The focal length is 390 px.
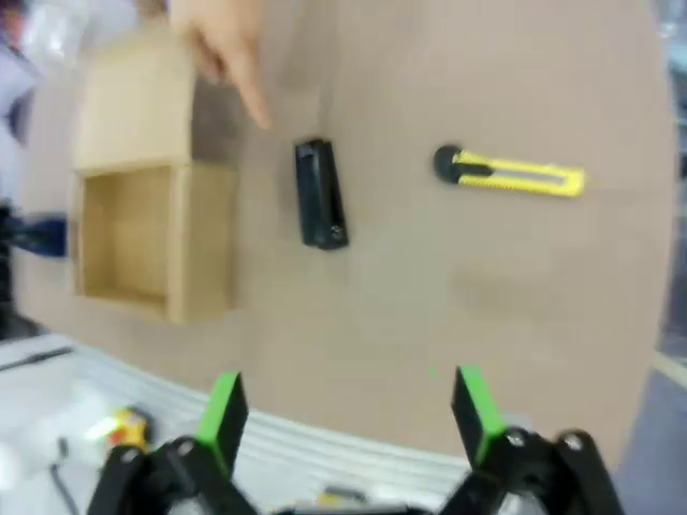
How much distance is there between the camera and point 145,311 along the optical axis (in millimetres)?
430

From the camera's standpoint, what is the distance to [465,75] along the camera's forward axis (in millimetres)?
349

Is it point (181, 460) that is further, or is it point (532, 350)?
point (532, 350)

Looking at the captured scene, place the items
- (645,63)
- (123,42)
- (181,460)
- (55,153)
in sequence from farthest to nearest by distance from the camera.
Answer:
(55,153) > (123,42) > (645,63) > (181,460)

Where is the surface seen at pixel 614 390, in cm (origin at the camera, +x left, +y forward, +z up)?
(-28.7, 32.8, -13.2)

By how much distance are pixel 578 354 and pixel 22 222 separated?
84.7 centimetres

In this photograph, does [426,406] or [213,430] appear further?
[426,406]

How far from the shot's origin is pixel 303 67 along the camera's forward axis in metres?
0.409

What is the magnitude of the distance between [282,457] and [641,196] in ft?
2.181

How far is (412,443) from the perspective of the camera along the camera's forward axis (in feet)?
1.347

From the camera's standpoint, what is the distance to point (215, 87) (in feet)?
1.484

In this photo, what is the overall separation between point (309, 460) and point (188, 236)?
17.41 inches

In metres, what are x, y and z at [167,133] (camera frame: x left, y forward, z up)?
(0.194, 0.379, 0.145)

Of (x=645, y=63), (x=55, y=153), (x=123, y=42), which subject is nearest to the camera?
(x=645, y=63)

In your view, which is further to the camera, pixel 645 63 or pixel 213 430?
pixel 645 63

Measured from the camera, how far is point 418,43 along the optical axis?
361 millimetres

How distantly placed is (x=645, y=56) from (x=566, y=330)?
12.15 inches

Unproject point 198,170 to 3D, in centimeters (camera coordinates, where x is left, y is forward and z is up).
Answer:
(15.9, 39.1, 10.4)

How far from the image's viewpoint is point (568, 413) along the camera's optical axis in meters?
0.348

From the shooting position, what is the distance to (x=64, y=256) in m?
0.575

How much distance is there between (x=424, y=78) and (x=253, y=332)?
351mm

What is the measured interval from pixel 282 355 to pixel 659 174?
1.534 ft

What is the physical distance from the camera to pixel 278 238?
0.440 meters
